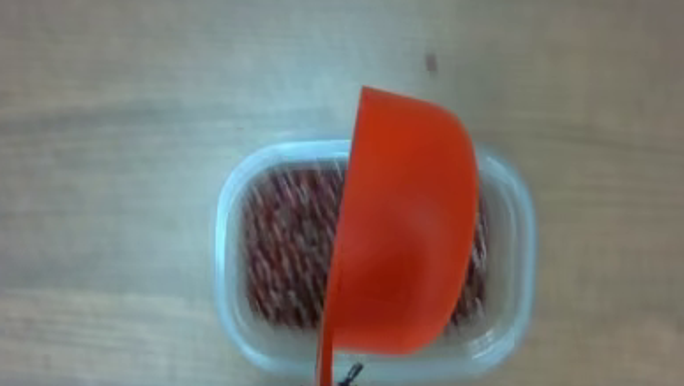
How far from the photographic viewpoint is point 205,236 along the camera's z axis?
0.348 m

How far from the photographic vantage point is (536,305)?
35.9 centimetres

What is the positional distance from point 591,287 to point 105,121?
317 mm

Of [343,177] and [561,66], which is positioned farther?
[561,66]

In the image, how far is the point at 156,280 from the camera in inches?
13.69

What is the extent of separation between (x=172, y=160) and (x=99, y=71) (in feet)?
0.220

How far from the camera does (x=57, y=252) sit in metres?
0.344

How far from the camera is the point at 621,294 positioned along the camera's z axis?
362 mm

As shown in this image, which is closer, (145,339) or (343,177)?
(343,177)

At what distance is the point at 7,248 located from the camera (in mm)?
343

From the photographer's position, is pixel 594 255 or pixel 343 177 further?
pixel 594 255

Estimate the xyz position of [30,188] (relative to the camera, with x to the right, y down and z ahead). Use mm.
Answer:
(-187, -3, 342)

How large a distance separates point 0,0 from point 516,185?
1.022ft

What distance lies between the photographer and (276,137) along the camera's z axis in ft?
1.143

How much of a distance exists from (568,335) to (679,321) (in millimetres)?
74

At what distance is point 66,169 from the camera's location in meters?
0.343

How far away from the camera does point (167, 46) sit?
34.4 cm

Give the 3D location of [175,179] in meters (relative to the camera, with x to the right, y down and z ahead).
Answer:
(-0.100, -0.008, 0.346)

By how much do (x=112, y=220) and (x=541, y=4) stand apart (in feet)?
0.958

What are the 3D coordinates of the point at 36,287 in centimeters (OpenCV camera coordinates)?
(-18.6, 5.8, 34.4)
